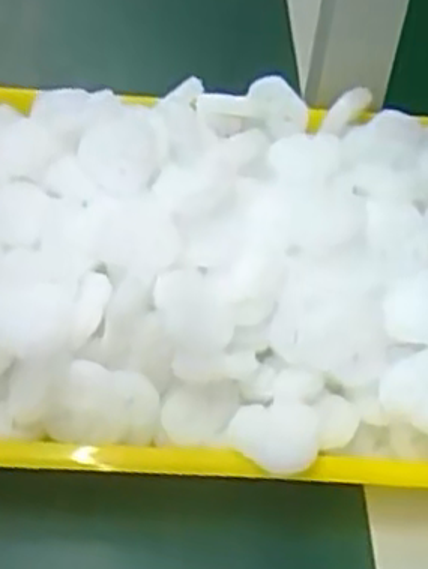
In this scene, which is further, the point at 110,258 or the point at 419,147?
the point at 419,147

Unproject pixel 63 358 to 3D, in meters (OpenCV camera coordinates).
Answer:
(-0.060, 0.030, 0.370)

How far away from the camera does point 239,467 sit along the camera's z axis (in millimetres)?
364

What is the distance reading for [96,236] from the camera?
1.324 feet

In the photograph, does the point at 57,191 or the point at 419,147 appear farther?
the point at 419,147

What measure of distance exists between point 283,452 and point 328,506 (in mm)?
29

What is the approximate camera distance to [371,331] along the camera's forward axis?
38.5cm

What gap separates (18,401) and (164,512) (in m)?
0.073

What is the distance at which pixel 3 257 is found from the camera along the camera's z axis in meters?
0.400

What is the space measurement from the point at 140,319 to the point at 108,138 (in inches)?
3.97

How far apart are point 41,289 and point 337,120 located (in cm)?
20.4

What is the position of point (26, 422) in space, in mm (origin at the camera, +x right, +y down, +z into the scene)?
(-75, 55, 367)

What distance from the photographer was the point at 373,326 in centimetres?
38.6

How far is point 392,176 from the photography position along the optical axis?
17.47 inches

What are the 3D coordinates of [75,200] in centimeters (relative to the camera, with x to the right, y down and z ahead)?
(-6.2, -3.7, 41.5)

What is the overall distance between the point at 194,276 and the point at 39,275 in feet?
0.212

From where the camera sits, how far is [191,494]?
0.366 m

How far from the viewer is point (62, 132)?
440 mm

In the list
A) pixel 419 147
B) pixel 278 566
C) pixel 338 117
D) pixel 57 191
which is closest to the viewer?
pixel 278 566

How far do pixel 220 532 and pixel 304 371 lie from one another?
74 mm

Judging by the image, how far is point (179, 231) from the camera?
40.2 centimetres

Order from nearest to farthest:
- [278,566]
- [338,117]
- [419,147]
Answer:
[278,566]
[419,147]
[338,117]

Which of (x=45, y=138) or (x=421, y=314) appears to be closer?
(x=421, y=314)
